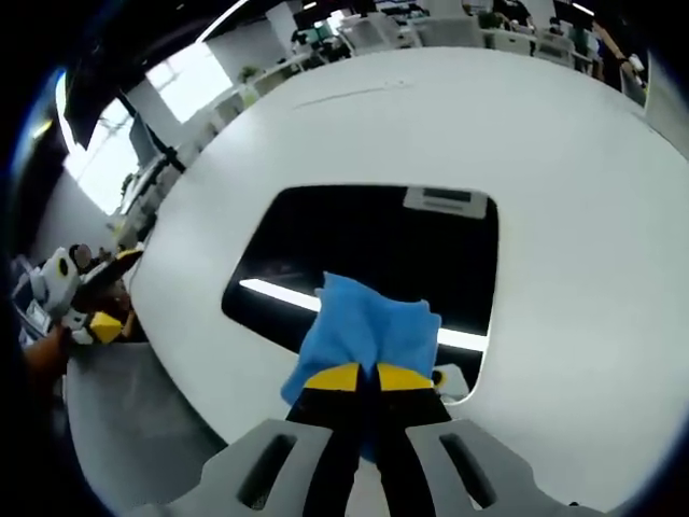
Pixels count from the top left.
How far does the blue cleaning cloth at (366,334) sit from the spot at (210,125)? Spell it out.
Answer:
Two hundred nine inches
Depth order question: does the spot at (528,153) come after the blue cleaning cloth at (366,334) going away from the camera? Return a boolean.
Answer:
True
Identify whichever of the spot at (254,92) and the spot at (334,184) lies farther from the camera.
Answer:
The spot at (254,92)
Ranking the spot at (502,245) and the spot at (210,125) by distance from the camera, which comes out farther?
Answer:
The spot at (210,125)
Depth of the spot at (470,156) from the viewer? Spell it out.
Answer:
Eight inches
Distance, the spot at (470,156) to the spot at (528,153)? Spell it out.
Answer:
Three inches
Report the depth value at the spot at (177,371). Spell it out.
Answer:
Seven inches
how far is the spot at (334,184) from the spot at (502,245) in real life
Spell it out.
Answer:
Seven inches
